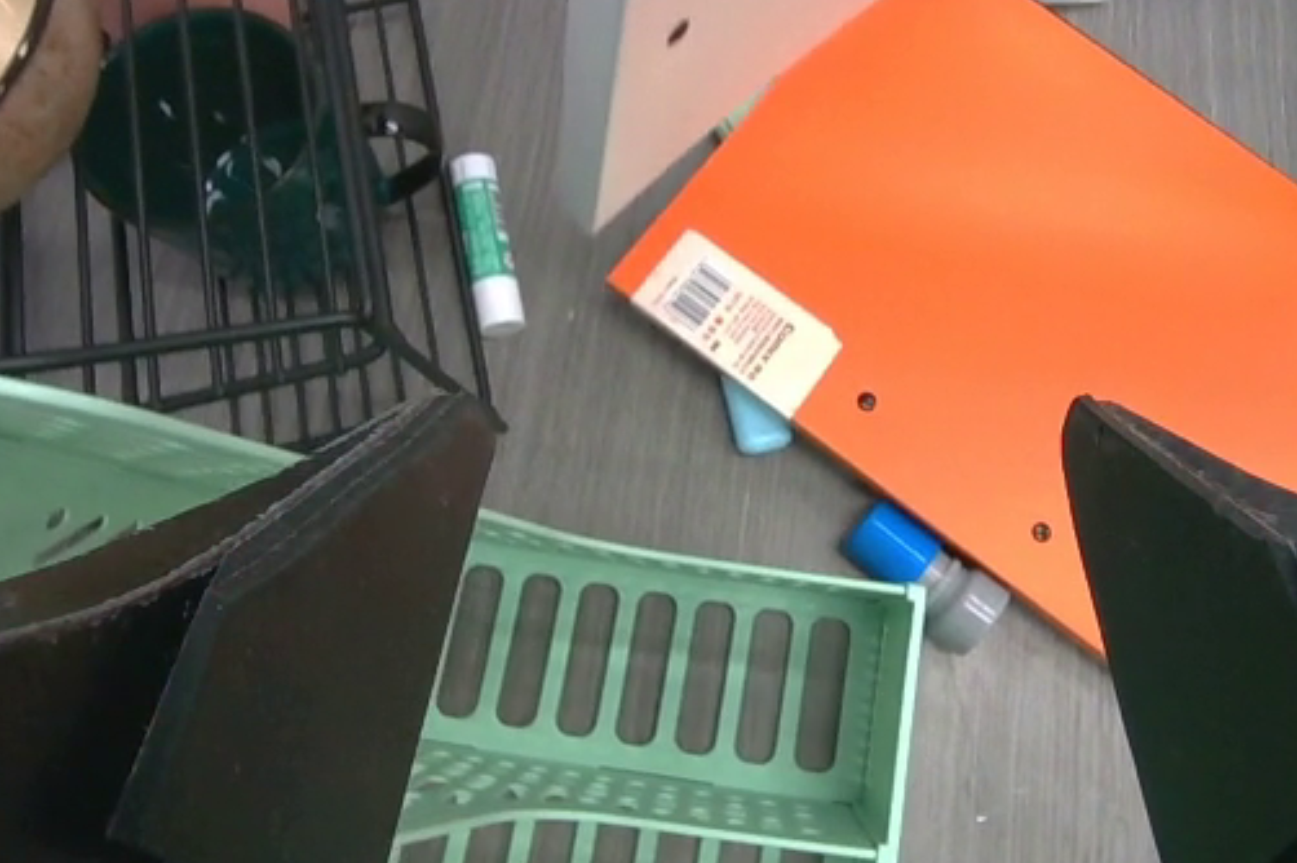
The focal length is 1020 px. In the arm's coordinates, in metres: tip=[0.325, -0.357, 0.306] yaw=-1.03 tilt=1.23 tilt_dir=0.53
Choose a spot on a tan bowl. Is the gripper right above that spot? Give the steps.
Tan bowl: pixel (29, 6)
Going straight down, the gripper lands at: (758, 568)
Gap right in the image ≈ -0.200 m
Gap up in the image ≈ 0.134 m
Image right, in the arm's axes = (cos(yaw), sin(yaw)) = (cos(-1.03), sin(-1.03)) = (0.515, -0.857)
Image up, in the arm's axes = (-sin(yaw), cos(yaw)) = (0.857, 0.515)
Move = gap right × image right + gap up × image up = -0.200 × (0.515, -0.857) + 0.134 × (0.857, 0.515) = (0.012, 0.240) m
Target = tip + move = (0.325, -0.357) + (0.012, 0.240) = (0.337, -0.117) m
Distance to move = √(0.012² + 0.240²) = 0.240 m
Lined up (within 0.02 m)? 0.240 ≥ 0.02, so no
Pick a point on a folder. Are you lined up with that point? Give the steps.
Folder: pixel (964, 228)
Going straight down, the gripper lands at: (758, 568)
Gap right in the image ≈ 0.087 m
Gap up in the image ≈ 0.144 m
Image right, in the arm's axes = (cos(yaw), sin(yaw)) = (cos(-1.03), sin(-1.03)) = (0.515, -0.857)
Image up, in the arm's axes = (-sin(yaw), cos(yaw)) = (0.857, 0.515)
Move = gap right × image right + gap up × image up = 0.087 × (0.515, -0.857) + 0.144 × (0.857, 0.515) = (0.168, 0.000) m
Target = tip + move = (0.325, -0.357) + (0.168, 0.000) = (0.493, -0.357) m
Distance to move = √(0.168² + 0.000²) = 0.168 m
Lined up (within 0.02 m)? 0.168 ≥ 0.02, so no
